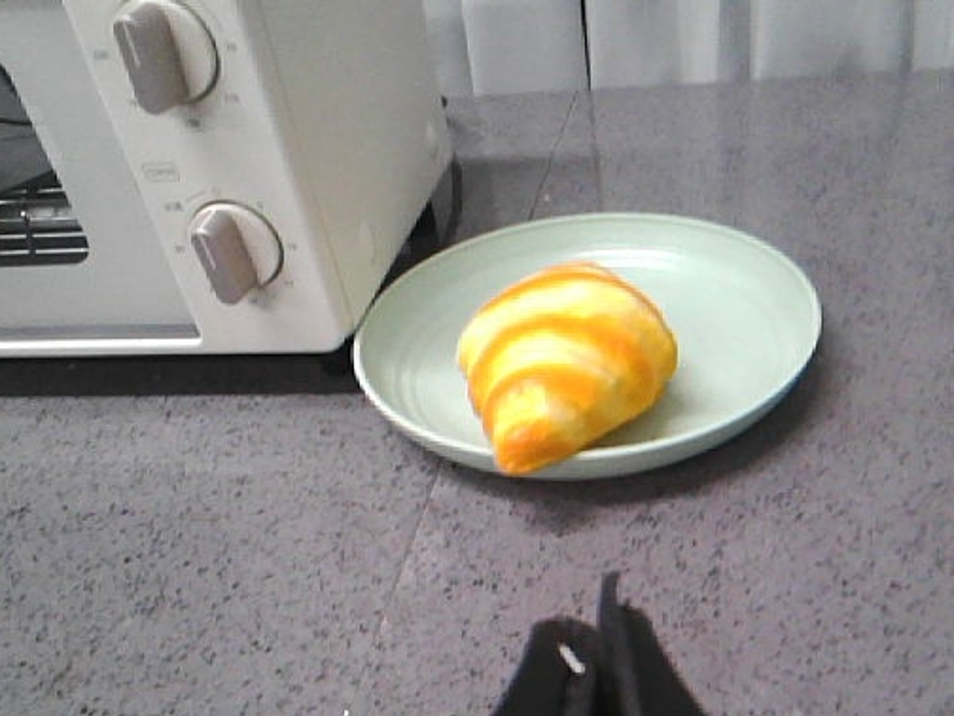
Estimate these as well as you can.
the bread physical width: 7.6 cm
